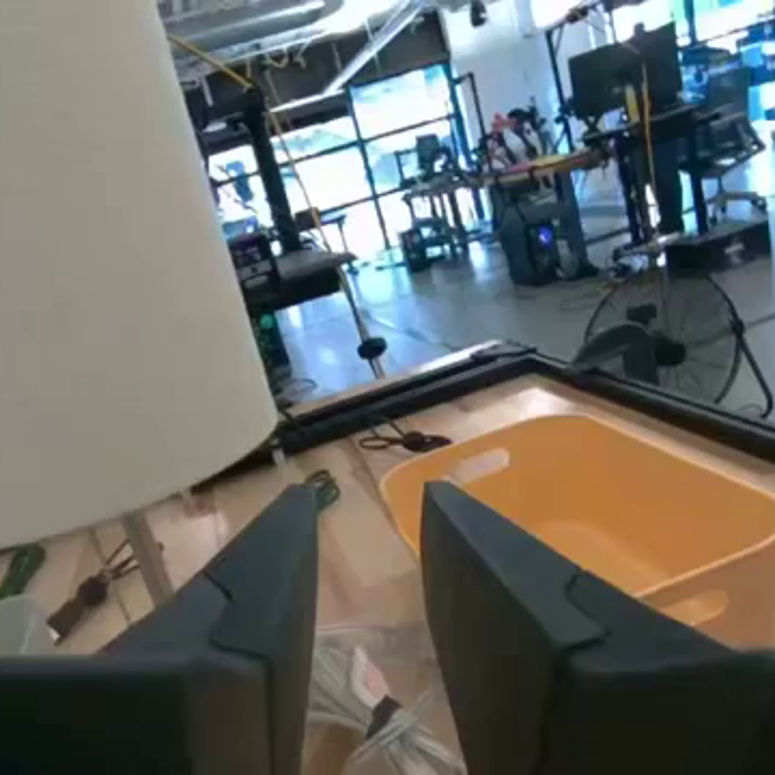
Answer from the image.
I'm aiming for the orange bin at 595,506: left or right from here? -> My answer: right.
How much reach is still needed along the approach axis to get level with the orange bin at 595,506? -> 29.9 centimetres.
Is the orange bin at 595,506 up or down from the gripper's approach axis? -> Shift down.
